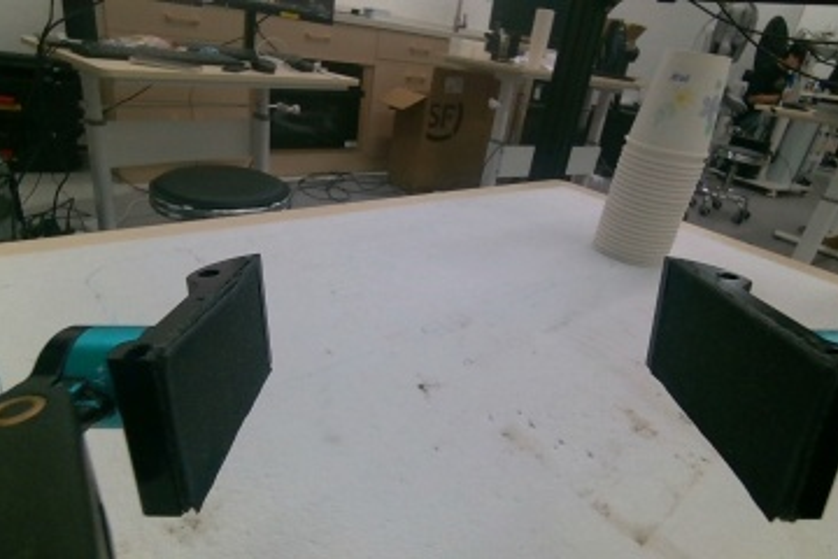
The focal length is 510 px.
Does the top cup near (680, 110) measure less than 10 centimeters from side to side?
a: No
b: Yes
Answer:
b: Yes
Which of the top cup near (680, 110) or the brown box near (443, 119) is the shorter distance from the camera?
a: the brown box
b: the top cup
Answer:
b: the top cup
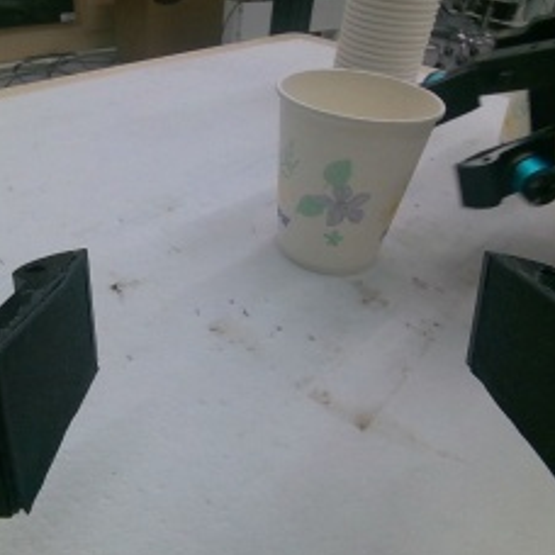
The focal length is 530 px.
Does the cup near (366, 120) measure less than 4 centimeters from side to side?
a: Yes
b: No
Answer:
b: No
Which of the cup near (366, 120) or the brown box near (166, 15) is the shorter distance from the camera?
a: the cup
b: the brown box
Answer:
a: the cup
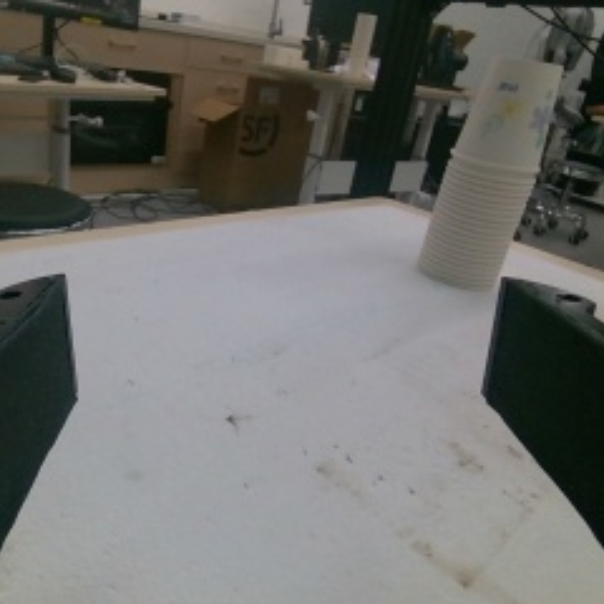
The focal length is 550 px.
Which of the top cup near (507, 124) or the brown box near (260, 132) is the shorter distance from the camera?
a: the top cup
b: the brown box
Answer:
a: the top cup
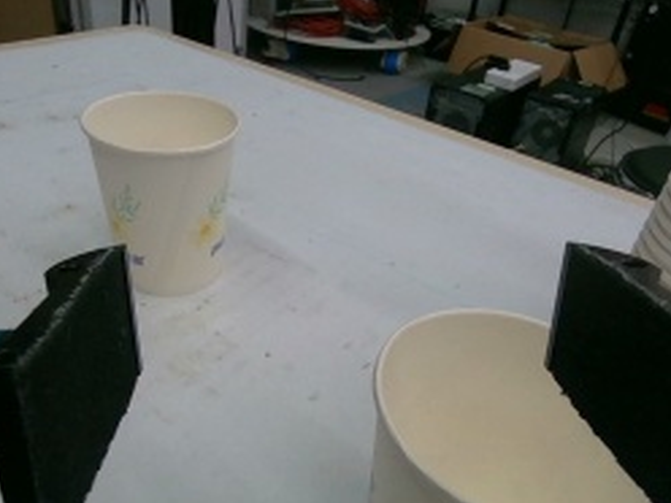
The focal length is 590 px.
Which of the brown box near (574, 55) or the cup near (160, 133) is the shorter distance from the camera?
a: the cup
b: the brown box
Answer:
a: the cup
